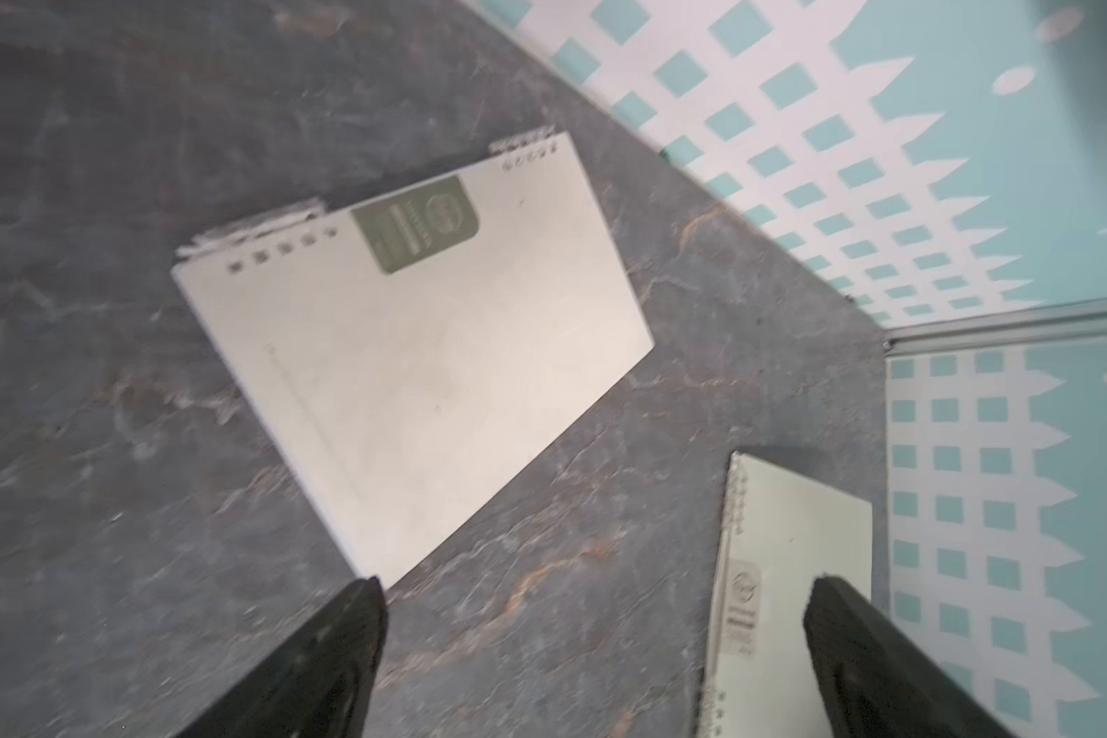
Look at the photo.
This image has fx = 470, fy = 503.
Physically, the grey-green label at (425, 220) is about 5.9 centimetres in length.
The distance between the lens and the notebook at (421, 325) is 23.0 centimetres.
